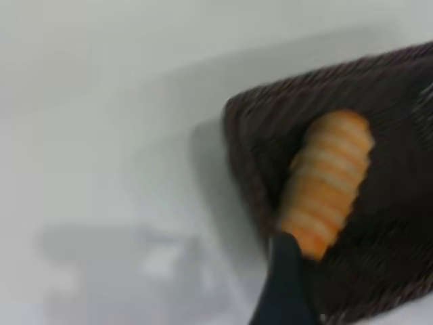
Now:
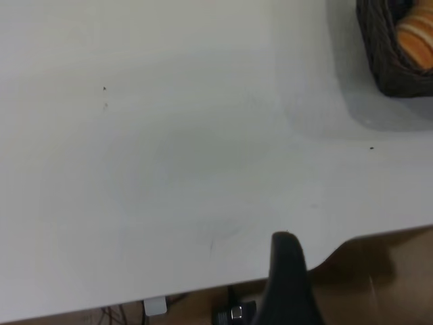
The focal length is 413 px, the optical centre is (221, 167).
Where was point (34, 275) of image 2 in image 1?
out of view
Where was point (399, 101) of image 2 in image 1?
hidden
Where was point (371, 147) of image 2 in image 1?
out of view
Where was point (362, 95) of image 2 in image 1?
[254, 275]
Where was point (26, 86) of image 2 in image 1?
out of view
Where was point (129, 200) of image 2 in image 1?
out of view
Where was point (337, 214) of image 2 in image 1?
out of view
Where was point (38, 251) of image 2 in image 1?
out of view
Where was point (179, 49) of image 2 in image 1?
[11, 269]
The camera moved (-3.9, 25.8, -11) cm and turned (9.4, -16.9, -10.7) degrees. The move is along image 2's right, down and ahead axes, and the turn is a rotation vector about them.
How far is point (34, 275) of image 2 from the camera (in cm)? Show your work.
Same point in image 1: out of view, so can't triangulate
Estimated depth ≈ 40.3 cm
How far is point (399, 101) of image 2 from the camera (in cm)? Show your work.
Same point in image 1: hidden, so can't triangulate
Estimated depth ≈ 45.5 cm
